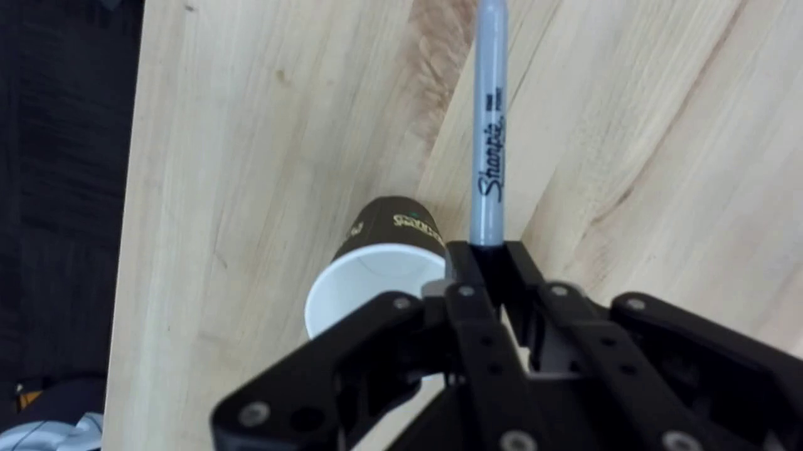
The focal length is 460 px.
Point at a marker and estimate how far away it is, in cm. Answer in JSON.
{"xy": [489, 126], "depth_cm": 15.7}
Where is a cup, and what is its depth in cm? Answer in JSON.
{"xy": [398, 219], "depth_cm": 27.6}
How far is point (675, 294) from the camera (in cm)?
35.9
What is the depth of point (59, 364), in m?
1.576
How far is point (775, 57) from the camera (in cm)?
28.7
